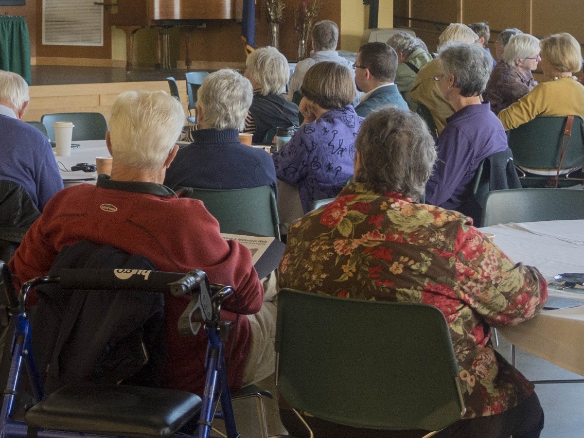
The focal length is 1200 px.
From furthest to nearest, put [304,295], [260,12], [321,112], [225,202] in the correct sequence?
1. [260,12]
2. [321,112]
3. [225,202]
4. [304,295]

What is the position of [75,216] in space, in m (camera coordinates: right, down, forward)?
(-0.49, 0.00, 2.69)

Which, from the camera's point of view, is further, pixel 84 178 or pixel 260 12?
pixel 260 12

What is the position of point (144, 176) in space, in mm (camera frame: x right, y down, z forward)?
(-353, -102, 2862)

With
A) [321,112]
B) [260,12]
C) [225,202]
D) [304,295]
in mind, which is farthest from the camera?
[260,12]

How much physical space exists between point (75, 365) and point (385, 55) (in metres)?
3.24

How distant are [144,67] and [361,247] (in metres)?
13.2

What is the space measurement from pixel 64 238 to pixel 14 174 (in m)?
1.27

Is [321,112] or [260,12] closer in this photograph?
[321,112]

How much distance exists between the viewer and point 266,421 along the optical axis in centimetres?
339

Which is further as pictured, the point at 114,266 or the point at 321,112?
the point at 321,112

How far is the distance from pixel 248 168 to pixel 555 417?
1.30m

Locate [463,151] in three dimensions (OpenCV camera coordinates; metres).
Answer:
(0.64, -0.25, 4.61)

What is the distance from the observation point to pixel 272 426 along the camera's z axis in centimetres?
394

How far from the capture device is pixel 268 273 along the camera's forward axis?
10.1 ft

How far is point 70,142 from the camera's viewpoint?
17.5ft

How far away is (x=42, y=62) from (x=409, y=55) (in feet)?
29.9

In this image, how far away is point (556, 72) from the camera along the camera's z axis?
649cm

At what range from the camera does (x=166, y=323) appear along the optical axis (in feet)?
8.61

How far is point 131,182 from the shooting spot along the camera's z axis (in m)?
2.71

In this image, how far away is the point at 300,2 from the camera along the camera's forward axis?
1450cm

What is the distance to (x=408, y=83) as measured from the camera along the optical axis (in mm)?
7525

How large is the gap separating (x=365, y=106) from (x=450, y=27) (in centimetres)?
284
